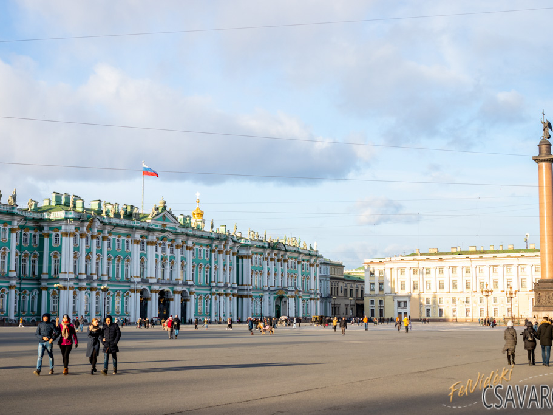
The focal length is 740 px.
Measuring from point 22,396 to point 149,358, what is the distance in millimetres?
11218

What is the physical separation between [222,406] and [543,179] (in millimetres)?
53419

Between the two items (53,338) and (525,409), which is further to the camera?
(53,338)

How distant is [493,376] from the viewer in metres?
19.8

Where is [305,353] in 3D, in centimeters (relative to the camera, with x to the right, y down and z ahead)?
(116, 593, 2988)

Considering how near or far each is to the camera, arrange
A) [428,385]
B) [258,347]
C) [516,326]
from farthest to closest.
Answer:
1. [516,326]
2. [258,347]
3. [428,385]

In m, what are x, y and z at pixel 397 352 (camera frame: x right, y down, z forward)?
(4.99, 6.00, 30.39)

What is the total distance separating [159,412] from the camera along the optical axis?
526 inches

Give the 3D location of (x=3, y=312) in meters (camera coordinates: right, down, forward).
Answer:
(-28.79, 11.01, 78.06)

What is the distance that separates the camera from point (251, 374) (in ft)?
67.6

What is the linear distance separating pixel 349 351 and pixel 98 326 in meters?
14.3

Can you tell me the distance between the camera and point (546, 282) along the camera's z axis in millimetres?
61528

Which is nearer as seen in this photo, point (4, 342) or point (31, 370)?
point (31, 370)

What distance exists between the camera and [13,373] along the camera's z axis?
67.0 ft

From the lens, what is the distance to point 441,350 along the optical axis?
31818mm

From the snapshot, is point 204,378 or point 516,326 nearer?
point 204,378

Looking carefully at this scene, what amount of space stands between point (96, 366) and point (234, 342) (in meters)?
18.1

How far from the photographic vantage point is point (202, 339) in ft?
149

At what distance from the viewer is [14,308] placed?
79.6 m

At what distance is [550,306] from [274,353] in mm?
40048

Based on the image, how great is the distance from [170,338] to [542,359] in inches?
1037

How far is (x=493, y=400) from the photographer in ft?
49.1

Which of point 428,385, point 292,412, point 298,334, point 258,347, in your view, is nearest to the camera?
point 292,412
